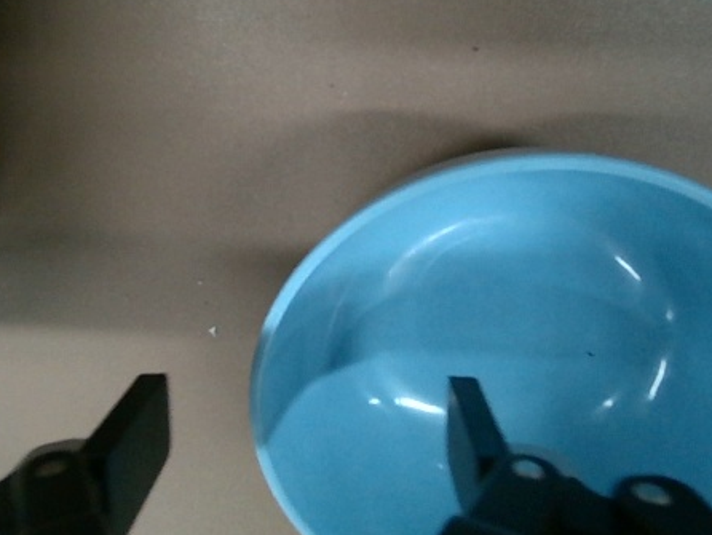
The blue bowl at (578, 328): offset from the fingertips, in the hand frame? Measure in mm.
Along the gripper's own axes, the blue bowl at (578, 328) is offset from the fingertips by 79 mm to the right, 20 mm up and 20 mm forward.
